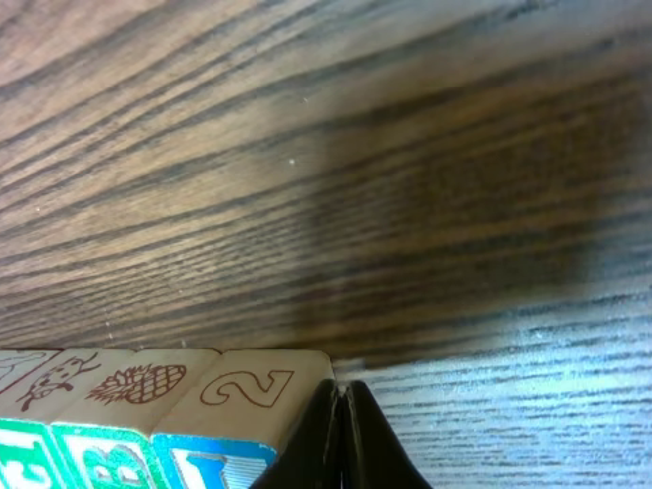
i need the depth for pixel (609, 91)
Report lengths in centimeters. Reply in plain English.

The z-distance from the camera to pixel (609, 91) is 6.8 centimeters.

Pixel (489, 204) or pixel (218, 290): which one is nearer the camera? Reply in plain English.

Between pixel (489, 204) and pixel (218, 290), the one closer to the camera is pixel (489, 204).

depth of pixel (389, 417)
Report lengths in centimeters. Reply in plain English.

As far as I can tell, pixel (389, 417) is 10.8 centimeters from the camera.

